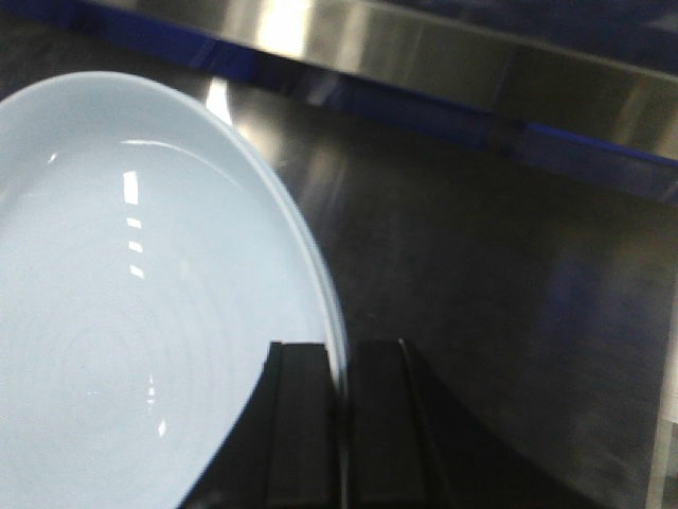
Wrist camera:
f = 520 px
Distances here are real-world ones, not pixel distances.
Q: distance between the point at [539, 21] and the point at [585, 77]? Roughly is fine. Answer: 45 mm
camera to the point at [333, 431] distance pls
Roughly is fine. Answer: 87 mm
depth of the point at [192, 321]
Roughly is fine. Answer: 153 mm
Checking: how far is the point at [394, 203] from my camera right now? Roughly is fine. Answer: 396 mm
